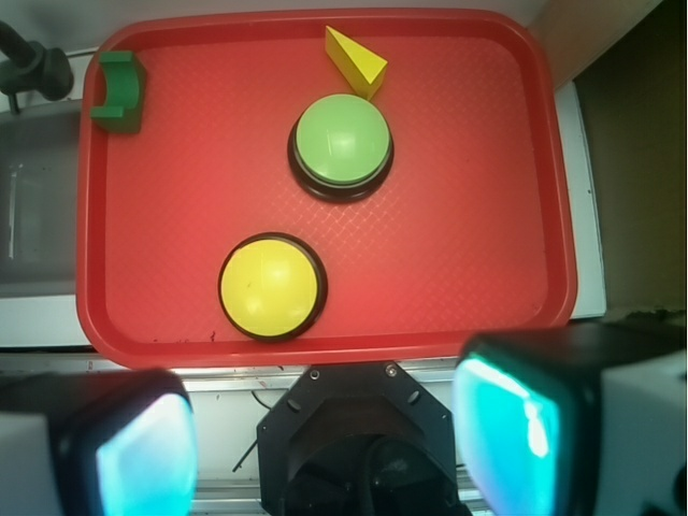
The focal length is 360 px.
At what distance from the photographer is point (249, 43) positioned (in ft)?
1.03

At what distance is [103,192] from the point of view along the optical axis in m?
0.30

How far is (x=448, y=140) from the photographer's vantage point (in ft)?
1.02

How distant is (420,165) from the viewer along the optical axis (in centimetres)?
30.8

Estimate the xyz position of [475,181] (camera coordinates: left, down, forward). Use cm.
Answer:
(-13.1, -7.2, 30.8)

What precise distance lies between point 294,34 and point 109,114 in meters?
0.18

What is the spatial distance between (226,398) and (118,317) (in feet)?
0.38

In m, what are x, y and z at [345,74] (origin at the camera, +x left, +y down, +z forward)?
(-0.017, -0.166, 0.308)

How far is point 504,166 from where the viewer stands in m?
0.31

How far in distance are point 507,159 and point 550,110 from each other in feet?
0.18

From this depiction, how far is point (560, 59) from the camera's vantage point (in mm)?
277

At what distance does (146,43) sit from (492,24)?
313 millimetres

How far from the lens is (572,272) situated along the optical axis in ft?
0.94

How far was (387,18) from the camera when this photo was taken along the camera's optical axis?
11.87 inches

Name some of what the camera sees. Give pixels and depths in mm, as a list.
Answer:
- pale green button [341, 143]: 279 mm
- red tray [484, 215]: 306 mm
- curved notch [119, 90]: 298 mm
- yellow button [271, 286]: 265 mm
- small yellow wedge block [357, 60]: 286 mm
